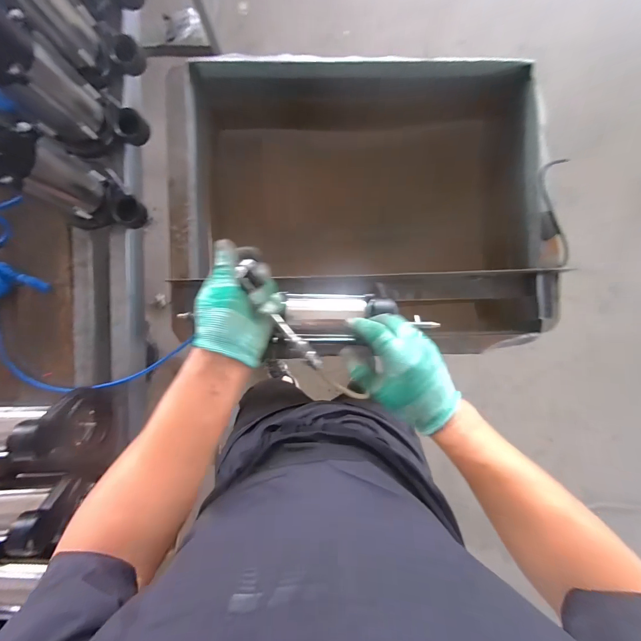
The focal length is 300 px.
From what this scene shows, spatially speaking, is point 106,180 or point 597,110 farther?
point 597,110

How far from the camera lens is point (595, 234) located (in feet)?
4.829

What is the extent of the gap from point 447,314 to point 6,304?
0.965m

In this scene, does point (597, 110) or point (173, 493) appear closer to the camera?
point (173, 493)

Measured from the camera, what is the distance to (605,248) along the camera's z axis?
4.723 feet

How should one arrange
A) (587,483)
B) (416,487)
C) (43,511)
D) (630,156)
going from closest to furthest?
1. (416,487)
2. (43,511)
3. (630,156)
4. (587,483)

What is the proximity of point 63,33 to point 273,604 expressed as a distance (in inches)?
30.65

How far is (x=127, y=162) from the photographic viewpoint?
1.909 feet

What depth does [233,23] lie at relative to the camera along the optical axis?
1230mm

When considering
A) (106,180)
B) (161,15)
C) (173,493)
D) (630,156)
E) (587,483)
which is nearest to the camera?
(173,493)

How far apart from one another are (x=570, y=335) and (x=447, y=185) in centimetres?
111.9

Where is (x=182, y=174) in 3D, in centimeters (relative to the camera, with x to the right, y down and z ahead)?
(-26.9, -28.4, 58.6)

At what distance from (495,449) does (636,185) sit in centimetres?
183.3

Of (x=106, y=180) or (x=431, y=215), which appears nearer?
(x=106, y=180)

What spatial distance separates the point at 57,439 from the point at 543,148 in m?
1.013

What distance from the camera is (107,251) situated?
580mm

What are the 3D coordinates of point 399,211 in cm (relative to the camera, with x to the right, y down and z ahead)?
(21.0, -29.0, 79.9)

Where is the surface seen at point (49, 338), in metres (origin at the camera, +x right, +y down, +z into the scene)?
(-0.526, 0.034, 0.585)

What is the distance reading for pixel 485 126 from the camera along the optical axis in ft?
2.108

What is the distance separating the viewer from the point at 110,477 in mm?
306

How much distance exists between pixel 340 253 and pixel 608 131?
1610mm

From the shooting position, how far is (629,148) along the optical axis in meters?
1.392

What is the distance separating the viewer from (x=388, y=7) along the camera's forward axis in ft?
4.572
